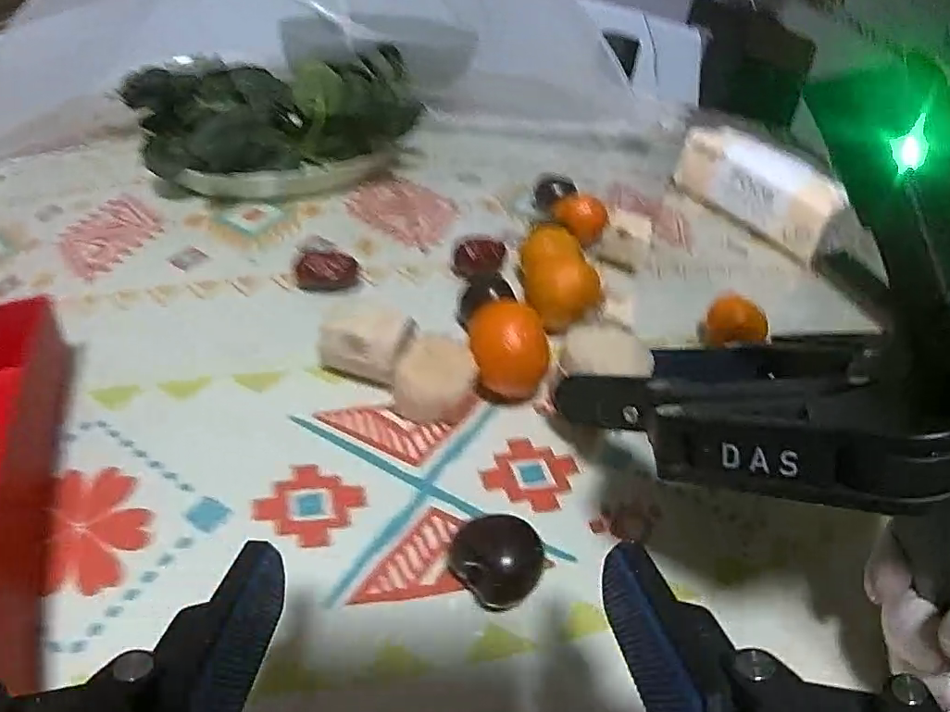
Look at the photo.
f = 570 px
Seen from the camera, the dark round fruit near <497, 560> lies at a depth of 6.0 inches.
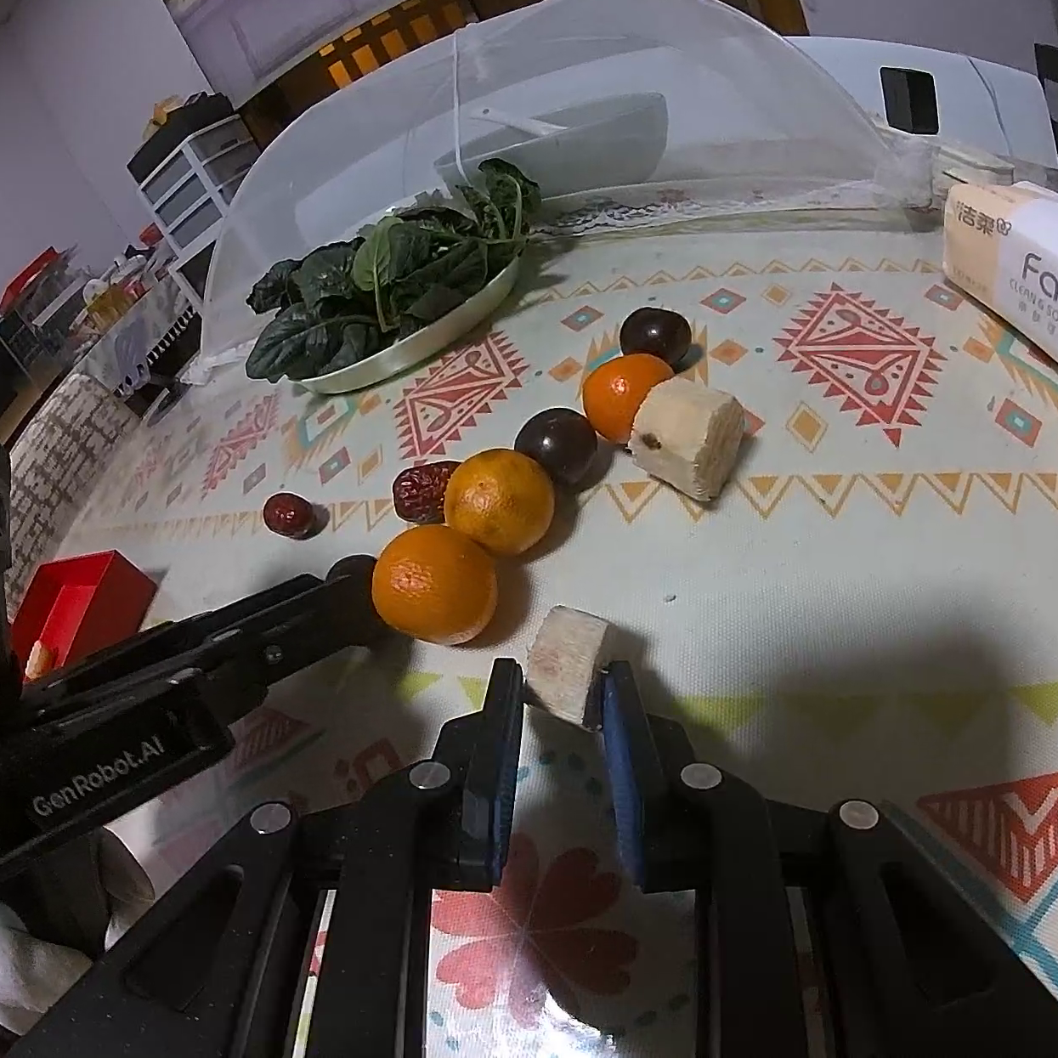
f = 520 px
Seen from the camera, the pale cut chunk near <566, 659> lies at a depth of 4.5 inches.
